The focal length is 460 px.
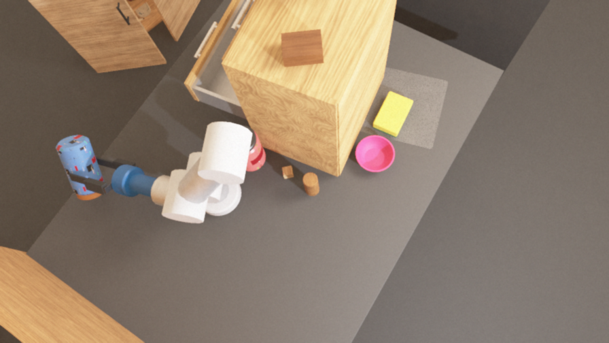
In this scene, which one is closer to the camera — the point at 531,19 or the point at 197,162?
the point at 197,162

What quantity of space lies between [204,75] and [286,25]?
1.064ft

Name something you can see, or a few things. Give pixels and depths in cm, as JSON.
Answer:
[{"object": "bowl", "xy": [375, 153], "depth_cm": 116.0}, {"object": "sponge", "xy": [392, 114], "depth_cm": 116.3}, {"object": "cube", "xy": [287, 172], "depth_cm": 114.1}, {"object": "block", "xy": [302, 47], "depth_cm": 78.5}]

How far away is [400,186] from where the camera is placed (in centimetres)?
113.2

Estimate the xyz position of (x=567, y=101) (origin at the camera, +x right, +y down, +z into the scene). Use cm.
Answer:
(122.2, -32.3, 213.2)

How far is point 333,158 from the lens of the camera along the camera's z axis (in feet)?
3.410

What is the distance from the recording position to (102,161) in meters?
1.108

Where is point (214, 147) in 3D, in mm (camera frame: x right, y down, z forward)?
(-160, -43, 815)

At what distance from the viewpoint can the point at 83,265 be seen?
1.131m

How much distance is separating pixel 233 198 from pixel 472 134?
4.583 ft

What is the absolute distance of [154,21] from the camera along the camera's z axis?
2.441 meters

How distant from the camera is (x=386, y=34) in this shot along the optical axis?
3.245 feet

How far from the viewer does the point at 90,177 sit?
1.082m

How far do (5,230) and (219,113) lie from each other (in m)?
1.543

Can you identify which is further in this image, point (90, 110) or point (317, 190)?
point (90, 110)

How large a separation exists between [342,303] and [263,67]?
566 millimetres

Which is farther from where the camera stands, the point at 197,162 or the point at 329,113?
the point at 197,162

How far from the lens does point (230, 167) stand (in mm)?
809
